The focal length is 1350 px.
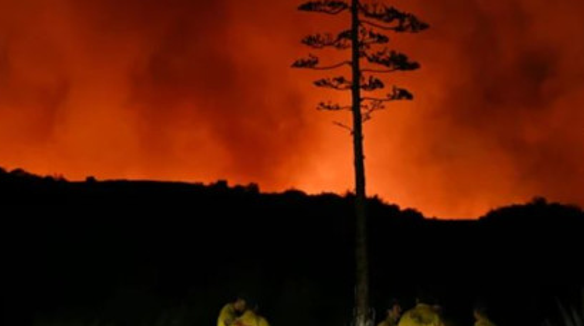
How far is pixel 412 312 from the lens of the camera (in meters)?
15.3

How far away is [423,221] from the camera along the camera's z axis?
66796mm

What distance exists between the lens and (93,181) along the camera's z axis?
67095 millimetres

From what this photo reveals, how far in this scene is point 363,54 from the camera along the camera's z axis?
2906cm

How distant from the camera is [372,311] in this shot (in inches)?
1061

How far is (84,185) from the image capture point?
64.5 metres
